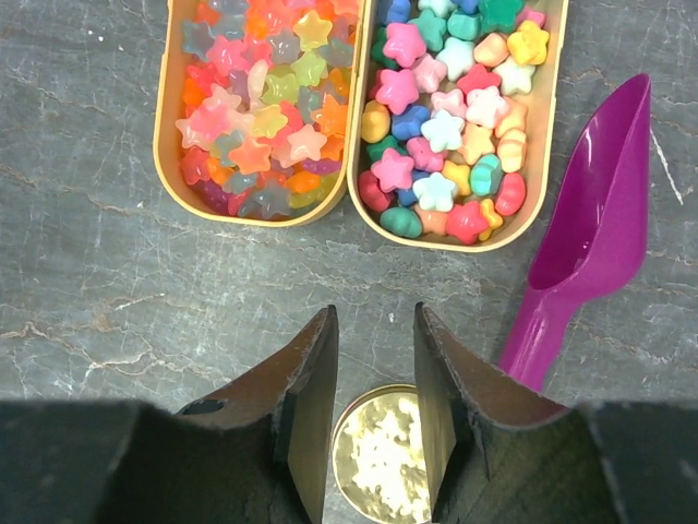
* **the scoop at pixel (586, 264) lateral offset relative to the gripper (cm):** right 10.0
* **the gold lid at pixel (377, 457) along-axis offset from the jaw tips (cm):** 0.5
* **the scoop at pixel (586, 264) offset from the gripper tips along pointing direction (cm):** 6.0
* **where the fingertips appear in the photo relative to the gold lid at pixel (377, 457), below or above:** above
